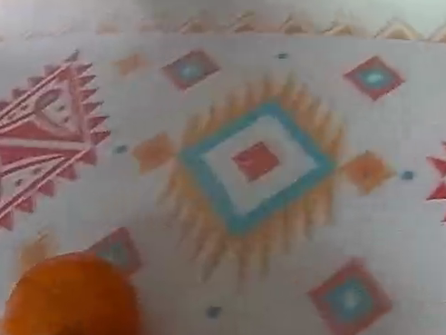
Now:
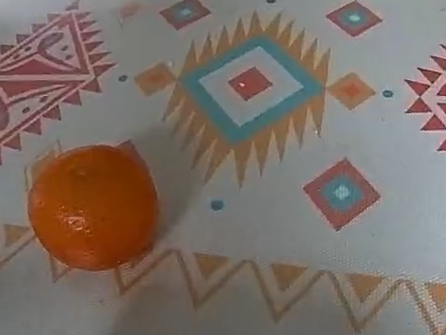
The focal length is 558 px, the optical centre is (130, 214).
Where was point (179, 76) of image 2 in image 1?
[181, 150]
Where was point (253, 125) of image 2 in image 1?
[258, 214]
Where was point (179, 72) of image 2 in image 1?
[180, 144]
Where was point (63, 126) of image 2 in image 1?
[55, 205]
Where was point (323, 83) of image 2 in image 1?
[337, 161]
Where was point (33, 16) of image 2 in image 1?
[30, 68]
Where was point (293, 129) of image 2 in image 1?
[301, 219]
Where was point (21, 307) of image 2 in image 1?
out of view
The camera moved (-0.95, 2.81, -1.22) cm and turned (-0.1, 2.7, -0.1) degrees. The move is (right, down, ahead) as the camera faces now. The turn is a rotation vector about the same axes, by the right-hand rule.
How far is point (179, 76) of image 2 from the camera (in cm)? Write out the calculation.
In image 1: (181, 150)
Lens distortion: small
Corrected for the turn = (181, 150) rotated by (0.1, -2.7, 0.1) degrees = (155, 149)
Parallax in y = 149 - 76 = 73 px
Pixels from centre = 149 - 214 = -65 px
Depth = (focal length * move down - pixels from centre * move ahead) / parallax = (558 * 2.81 - (-65) * (-1.22)) / 73 = (1567.98 - 79.3) / 73 = 1488.68 / 73 = 20.4 cm
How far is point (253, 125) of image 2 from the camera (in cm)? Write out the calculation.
In image 1: (258, 214)
Lens distortion: small
Corrected for the turn = (258, 214) rotated by (0.1, -2.7, 0.1) degrees = (231, 213)
Parallax in y = 213 - 125 = 88 px
Pixels from centre = 213 - 214 = -1 px
Depth = (focal length * move down - pixels from centre * move ahead) / parallax = (558 * 2.81 - (-1) * (-1.22)) / 88 = (1567.98 - 1.22) / 88 = 1566.76 / 88 = 17.8 cm
